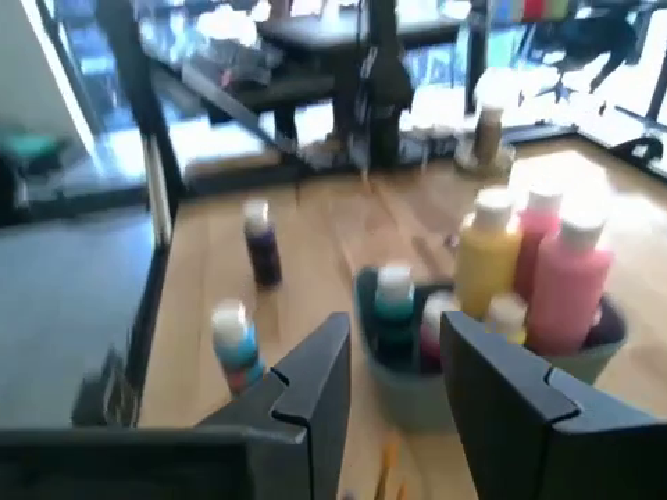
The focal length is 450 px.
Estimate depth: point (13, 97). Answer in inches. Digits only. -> 126.5
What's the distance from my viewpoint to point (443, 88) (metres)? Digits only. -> 3.428
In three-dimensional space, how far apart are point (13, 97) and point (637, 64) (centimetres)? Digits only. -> 461.3
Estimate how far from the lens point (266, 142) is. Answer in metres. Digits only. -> 0.718
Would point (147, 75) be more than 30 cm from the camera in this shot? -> Yes.
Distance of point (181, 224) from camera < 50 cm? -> No.
